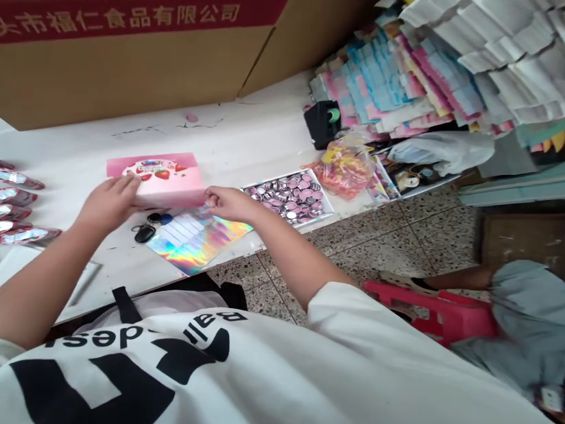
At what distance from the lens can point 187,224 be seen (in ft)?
1.657

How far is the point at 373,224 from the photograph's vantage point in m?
1.841

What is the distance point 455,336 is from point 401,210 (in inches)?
41.21

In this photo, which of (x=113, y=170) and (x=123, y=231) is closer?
(x=113, y=170)

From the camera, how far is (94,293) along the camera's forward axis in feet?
1.222

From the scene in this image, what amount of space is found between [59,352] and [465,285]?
1854mm

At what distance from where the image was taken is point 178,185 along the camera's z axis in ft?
1.227

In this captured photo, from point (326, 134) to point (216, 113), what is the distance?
0.310 meters

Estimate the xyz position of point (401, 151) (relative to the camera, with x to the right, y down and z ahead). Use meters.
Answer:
(0.299, -0.215, 0.762)

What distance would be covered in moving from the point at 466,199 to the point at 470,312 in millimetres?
1294

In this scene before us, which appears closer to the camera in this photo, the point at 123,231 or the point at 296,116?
the point at 123,231

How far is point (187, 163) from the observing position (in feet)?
1.372

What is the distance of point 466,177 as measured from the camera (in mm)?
2131

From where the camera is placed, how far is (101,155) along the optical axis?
42.7 cm

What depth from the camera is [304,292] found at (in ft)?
1.098

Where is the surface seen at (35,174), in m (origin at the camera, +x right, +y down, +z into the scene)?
(-0.553, -0.123, 0.351)

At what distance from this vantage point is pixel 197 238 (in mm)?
515

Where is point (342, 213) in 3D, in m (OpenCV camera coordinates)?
(0.165, 0.009, 0.760)

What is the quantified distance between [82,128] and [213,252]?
0.518 m

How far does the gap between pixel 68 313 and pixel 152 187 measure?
43.2 cm

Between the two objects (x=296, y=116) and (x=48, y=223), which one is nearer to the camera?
(x=48, y=223)
